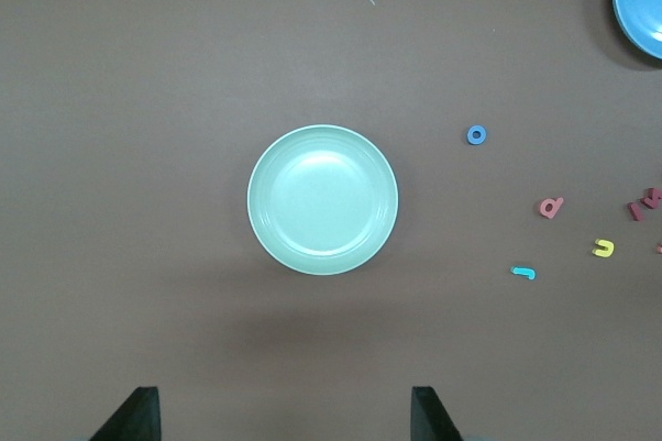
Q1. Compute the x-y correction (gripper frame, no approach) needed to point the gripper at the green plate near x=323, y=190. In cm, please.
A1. It's 2.3 cm to the right and 8.5 cm up in the gripper's frame.

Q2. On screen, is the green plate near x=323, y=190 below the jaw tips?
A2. No.

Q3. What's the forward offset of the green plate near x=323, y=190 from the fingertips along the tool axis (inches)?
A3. It's 16.7 in.

